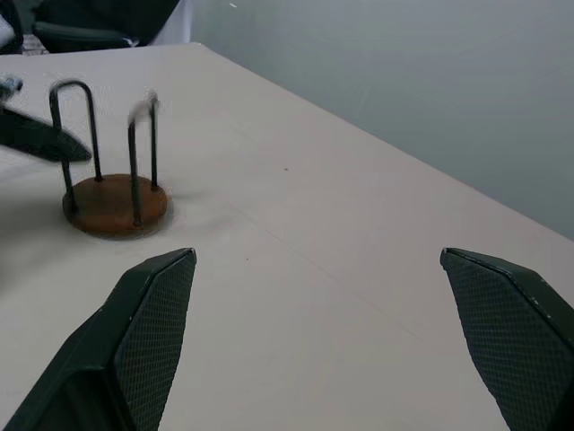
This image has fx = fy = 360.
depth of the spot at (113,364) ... 57 millimeters.
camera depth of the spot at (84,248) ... 338 millimeters.
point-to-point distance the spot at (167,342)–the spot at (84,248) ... 307 millimeters.
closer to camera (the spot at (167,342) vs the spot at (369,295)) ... The spot at (167,342).
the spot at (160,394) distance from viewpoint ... 74 millimeters.
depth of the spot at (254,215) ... 430 millimeters.
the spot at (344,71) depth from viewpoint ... 886 millimeters.
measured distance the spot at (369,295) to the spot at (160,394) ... 324 millimeters.
